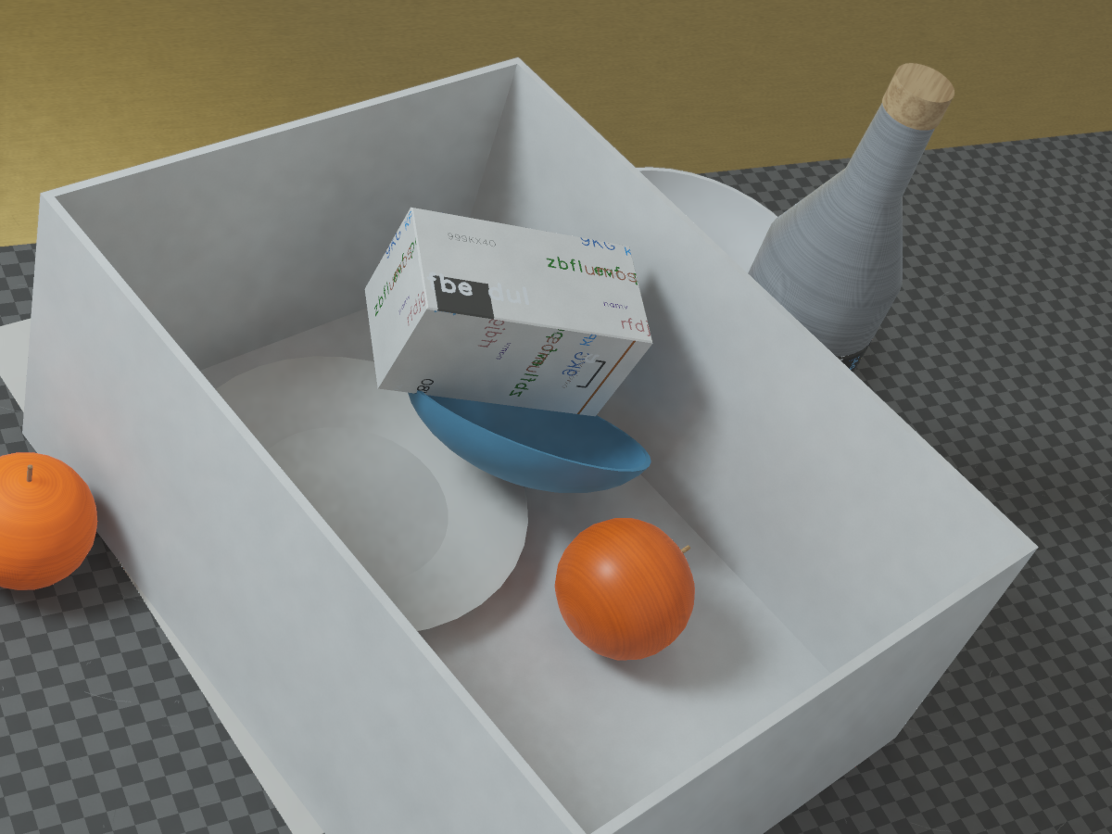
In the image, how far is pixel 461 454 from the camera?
90.7cm

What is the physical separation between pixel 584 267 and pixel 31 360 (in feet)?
0.945

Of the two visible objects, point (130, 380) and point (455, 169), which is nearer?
point (130, 380)

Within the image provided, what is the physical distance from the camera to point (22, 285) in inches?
39.32

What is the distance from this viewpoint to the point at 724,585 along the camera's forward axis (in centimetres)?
98.4

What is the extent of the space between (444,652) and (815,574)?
0.207 m

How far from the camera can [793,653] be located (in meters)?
0.963

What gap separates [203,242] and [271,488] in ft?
0.717

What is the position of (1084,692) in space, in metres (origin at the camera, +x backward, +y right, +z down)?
(-1.007, 0.308, 0.160)

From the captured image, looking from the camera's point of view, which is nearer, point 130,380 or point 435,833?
point 435,833

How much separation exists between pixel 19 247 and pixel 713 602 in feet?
1.491

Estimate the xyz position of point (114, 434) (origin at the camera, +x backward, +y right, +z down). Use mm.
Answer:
(-838, -214, 8)

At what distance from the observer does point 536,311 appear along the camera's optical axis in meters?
0.878

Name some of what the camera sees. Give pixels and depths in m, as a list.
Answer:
- box (504,314): 0.867 m

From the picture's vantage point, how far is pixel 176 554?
832 mm

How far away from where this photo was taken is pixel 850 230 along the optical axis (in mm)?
871

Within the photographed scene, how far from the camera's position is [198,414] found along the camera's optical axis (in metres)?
0.764
